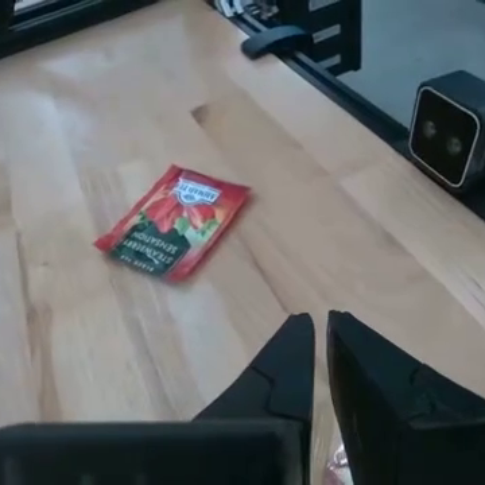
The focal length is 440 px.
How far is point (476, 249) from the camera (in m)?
0.212
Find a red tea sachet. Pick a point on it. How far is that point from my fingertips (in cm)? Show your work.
Where the fingertips would meet: pixel (315, 323), depth ≈ 11.0 cm
Red tea sachet: pixel (170, 229), depth ≈ 25.1 cm
Forward = object depth - fingertip depth = 25.1 - 11.0 = 14.1 cm
Right of the fingertips ≈ -7.0 cm
Down from the fingertips ≈ -2.9 cm
Straight-line distance = √(forward² + right² + down²) = √(14.1² + (-7.0)² + (-2.9)²) = 16.0 cm
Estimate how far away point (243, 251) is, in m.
0.237
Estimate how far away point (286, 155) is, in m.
0.284
